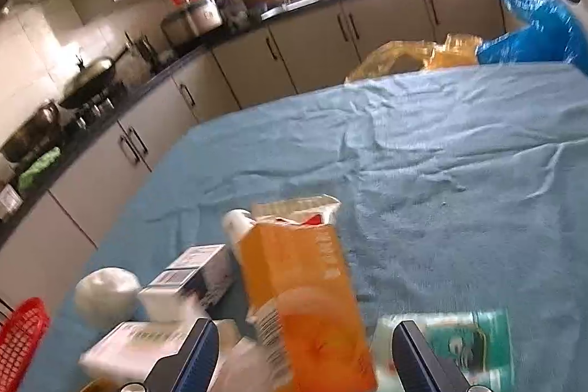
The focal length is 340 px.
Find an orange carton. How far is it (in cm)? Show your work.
Pixel: (303, 302)
Edges: (255, 324), (354, 296)
Size in the image = sqrt((354 - 255)^2 + (324 - 296)^2) = 103 px
Actual size ≈ 5.4 cm
Depth = focal length * actual size / size in the image = 340 * 5.4 / 103 = 17.8 cm
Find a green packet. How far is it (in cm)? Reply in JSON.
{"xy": [474, 339], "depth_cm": 15.5}
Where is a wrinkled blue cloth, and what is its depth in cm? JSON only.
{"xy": [486, 186], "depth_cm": 25.3}
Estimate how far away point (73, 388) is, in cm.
24.6
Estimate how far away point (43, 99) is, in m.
1.17
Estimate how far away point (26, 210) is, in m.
0.75
